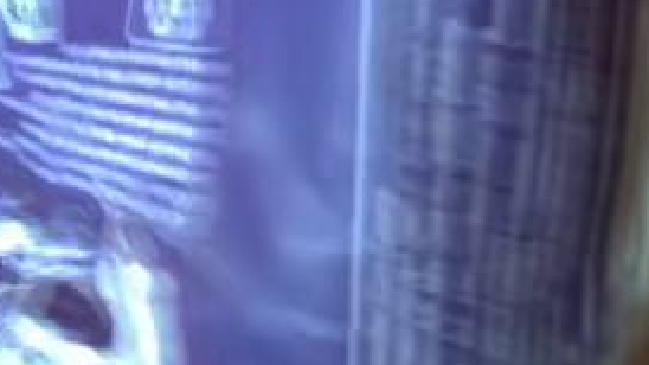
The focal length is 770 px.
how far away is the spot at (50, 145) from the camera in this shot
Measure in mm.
140 mm
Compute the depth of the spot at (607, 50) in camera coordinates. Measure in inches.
3.0 in
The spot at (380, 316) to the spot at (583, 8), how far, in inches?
1.6 in
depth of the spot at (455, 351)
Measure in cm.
8.6 cm
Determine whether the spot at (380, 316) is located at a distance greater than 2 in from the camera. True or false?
true
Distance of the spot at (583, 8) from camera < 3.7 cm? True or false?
false
